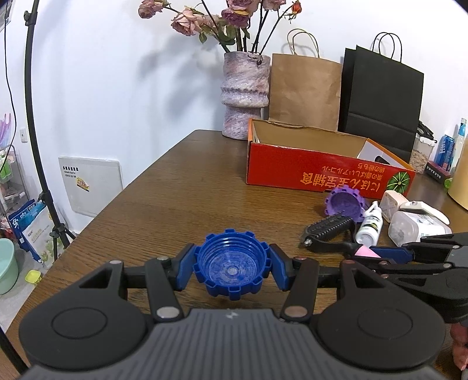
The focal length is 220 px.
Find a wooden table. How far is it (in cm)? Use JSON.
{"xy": [164, 205], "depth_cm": 28.1}
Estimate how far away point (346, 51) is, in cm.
47.7
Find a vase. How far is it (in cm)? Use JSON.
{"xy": [244, 93], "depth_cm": 50.5}
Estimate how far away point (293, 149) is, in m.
0.31
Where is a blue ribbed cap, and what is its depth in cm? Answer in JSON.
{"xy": [231, 259], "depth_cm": 14.5}
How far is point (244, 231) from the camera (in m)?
0.25
